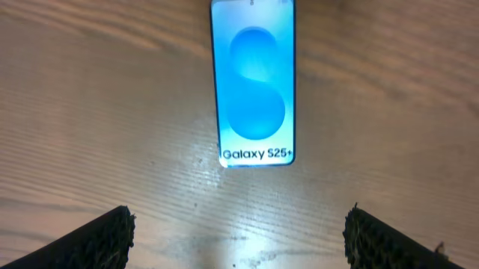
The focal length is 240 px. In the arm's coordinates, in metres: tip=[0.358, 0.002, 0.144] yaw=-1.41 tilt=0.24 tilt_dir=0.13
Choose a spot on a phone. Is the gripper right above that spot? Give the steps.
Phone: at (253, 23)
Where the gripper would land: (239, 137)
Error right in the image ≈ 0.011 m
Error up in the image ≈ 0.105 m
Image right, in the arm's axes = (cos(yaw), sin(yaw)) = (cos(-1.41), sin(-1.41)) = (0.160, -0.987)
Image up, in the arm's axes = (-sin(yaw), cos(yaw)) = (0.987, 0.160)
Move = error right × image right + error up × image up = 0.011 × (0.160, -0.987) + 0.105 × (0.987, 0.160) = (0.105, 0.006) m
Goal = tip + move = (0.358, 0.002) + (0.105, 0.006) = (0.463, 0.008) m
Distance to move = √(0.105² + 0.006²) = 0.105 m
Lined up (within 0.02 m)? 0.105 ≥ 0.02, so no
